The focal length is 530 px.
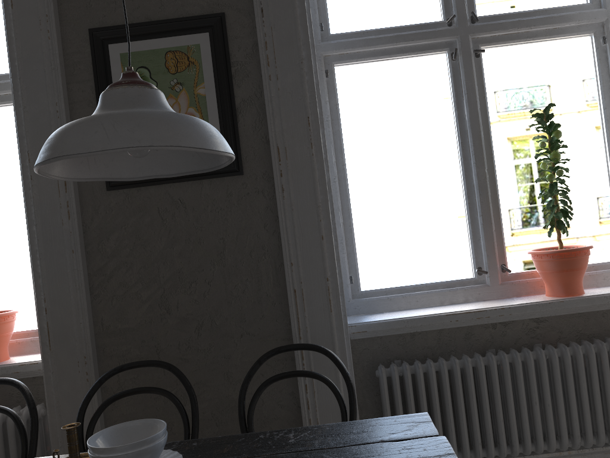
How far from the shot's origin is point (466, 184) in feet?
7.82

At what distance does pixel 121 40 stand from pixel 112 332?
110 cm

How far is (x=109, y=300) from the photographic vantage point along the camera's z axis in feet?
6.55

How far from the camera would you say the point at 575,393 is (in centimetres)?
216

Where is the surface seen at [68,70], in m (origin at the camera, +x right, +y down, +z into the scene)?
(-0.99, -0.60, 2.01)

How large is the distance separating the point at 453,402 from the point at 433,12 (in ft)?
16.3

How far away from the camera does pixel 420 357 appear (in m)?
2.20

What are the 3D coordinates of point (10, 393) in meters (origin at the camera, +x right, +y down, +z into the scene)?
(-1.33, 0.69, 2.21)

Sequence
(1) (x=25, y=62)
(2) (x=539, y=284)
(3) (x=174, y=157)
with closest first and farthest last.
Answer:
(3) (x=174, y=157), (1) (x=25, y=62), (2) (x=539, y=284)

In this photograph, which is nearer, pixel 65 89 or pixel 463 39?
pixel 65 89

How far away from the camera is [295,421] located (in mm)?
1984

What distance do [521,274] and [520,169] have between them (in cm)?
390

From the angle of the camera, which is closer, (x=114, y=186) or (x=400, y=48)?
(x=114, y=186)

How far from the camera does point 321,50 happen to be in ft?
7.78

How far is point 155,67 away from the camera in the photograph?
6.55 feet

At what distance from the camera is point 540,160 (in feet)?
7.47

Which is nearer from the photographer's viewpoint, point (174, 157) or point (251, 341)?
point (174, 157)

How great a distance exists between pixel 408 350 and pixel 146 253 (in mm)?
1124

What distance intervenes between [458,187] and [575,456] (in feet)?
13.4

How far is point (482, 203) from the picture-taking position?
7.73 feet

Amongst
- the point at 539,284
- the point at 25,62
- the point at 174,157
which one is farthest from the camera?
the point at 539,284

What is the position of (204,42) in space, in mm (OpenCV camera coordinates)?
(-468, -706, 1996)

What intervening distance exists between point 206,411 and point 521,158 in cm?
498
